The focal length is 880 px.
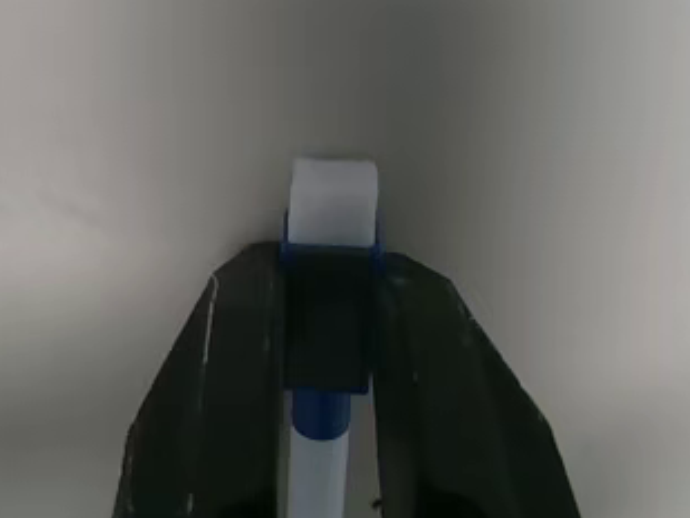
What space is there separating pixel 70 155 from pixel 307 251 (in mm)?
34

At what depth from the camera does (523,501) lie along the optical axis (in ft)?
0.271

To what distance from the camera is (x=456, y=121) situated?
0.122 meters

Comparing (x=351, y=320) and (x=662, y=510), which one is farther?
(x=662, y=510)

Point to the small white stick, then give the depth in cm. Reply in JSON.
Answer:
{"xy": [329, 222], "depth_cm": 12.0}

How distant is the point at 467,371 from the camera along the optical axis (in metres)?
0.097

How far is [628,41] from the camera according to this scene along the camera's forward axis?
4.76 inches

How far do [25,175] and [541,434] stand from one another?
71 mm

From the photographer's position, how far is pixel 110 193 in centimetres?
11.6

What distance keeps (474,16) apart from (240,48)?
0.030 meters

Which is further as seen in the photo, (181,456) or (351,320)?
(351,320)

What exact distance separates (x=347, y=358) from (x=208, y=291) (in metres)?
0.021

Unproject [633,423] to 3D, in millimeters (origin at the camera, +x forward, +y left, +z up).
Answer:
(159, -49, -28)

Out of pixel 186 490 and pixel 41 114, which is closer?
pixel 186 490

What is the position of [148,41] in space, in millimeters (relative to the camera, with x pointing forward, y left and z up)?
(107, 24, 27)

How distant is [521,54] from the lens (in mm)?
118

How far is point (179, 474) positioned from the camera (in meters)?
0.082

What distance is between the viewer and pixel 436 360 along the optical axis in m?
0.099
